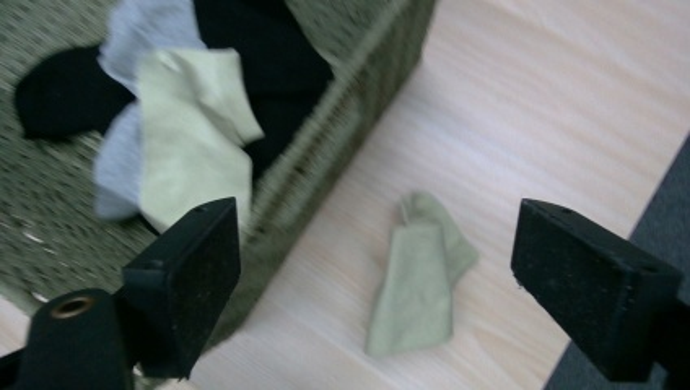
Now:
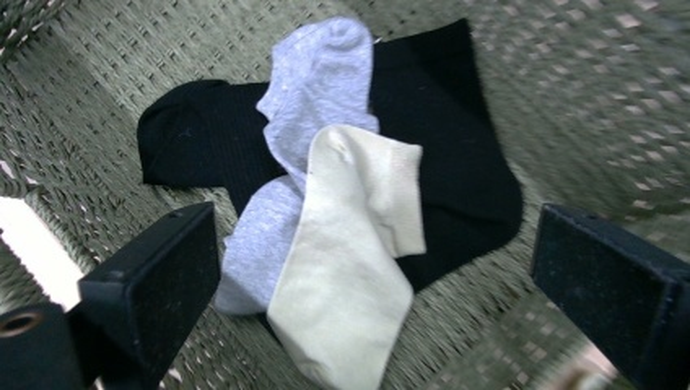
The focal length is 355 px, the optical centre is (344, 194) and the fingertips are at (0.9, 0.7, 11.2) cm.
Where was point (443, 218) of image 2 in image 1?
[273, 104]
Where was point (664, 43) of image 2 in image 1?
out of view
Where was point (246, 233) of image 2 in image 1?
[108, 147]
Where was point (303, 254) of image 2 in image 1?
[155, 150]
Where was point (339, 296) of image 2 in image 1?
[194, 179]
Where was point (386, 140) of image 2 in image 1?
[210, 53]
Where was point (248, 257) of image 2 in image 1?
[114, 167]
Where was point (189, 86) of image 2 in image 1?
[54, 58]
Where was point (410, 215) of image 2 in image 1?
[240, 104]
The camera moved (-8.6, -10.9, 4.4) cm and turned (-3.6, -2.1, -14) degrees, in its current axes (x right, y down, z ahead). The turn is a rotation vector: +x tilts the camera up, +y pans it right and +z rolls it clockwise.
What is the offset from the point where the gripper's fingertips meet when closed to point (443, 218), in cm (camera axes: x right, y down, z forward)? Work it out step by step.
Same point in image 1: (273, 104)
Lens distortion: small
Corrected for the turn = (273, 104) rotated by (3.6, 2.1, 14) degrees = (312, 67)
Disparity in y = 67 − 218 = -151 px
Pixels from centre = 67 − 194 = -127 px
Depth = (focal length × move down − pixels from centre × move ahead) ÷ disparity = (355 × (-10.9) − (-127) × 4.4) ÷ (-151) = (-3869.5 − (-558.8)) ÷ (-151) = -3310.7 ÷ (-151) = 21.9 cm
Right of the camera = (x − centre x) × depth ÷ focal length = (443 − 344) × 21.9 ÷ 355 = 6.1 cm
Down from the camera = (y − centre y) × depth ÷ focal length = (218 − 194) × 21.9 ÷ 355 = 1.5 cm
From the fingertips = (right, down, depth) − fingertips = (6.1, 1.5, 21.9) − (0.9, 0.7, 11.2) = (5.2, 0.8, 10.7) cm
Is that point where the fingertips would close? no
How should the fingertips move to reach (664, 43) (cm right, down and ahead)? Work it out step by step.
Same point in image 1: out of view, so can't triangulate
Depth ≈ 13.8 cm
Right of the camera ≈ 12.6 cm
Down from the camera ≈ -5.9 cm
From the fingertips = (right, down, depth) − fingertips = (12.6, -5.9, 13.8) − (0.9, 0.7, 11.2) = (11.7, -6.6, 2.6) cm
Is that point where the fingertips would close? no
